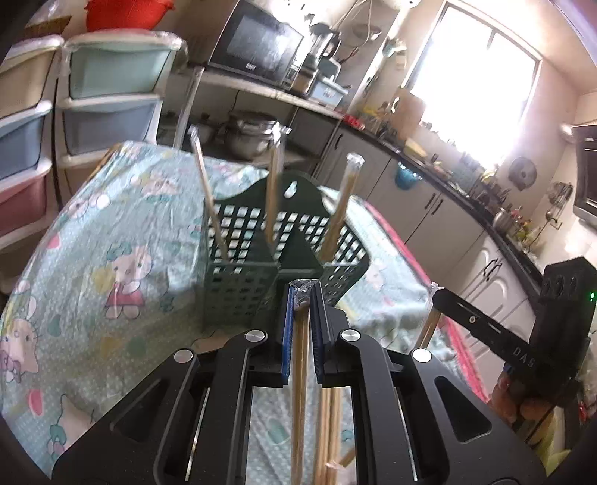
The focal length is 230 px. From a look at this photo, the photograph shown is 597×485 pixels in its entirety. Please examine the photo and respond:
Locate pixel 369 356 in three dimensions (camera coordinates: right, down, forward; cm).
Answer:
(2.3, 3.8, 6.6)

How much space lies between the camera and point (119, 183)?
0.318 meters

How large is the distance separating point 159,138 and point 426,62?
7.425ft

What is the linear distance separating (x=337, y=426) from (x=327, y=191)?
0.604 meters

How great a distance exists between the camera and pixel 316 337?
83 millimetres

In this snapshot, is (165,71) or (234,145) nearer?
(165,71)

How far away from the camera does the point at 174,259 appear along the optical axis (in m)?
0.274

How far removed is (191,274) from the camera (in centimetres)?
27.1

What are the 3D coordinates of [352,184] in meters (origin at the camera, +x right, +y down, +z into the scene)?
(0.067, -0.067, 0.273)

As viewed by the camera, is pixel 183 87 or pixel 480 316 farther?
pixel 183 87

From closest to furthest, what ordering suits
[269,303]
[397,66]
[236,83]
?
[269,303] < [236,83] < [397,66]

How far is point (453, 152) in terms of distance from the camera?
1552mm

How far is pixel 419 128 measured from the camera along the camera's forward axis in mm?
1646

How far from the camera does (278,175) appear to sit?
0.216 meters

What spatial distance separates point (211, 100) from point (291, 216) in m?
1.045

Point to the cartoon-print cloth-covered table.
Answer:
[93,239]

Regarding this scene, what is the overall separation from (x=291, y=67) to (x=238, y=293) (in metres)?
0.972

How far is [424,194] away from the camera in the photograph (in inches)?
52.19
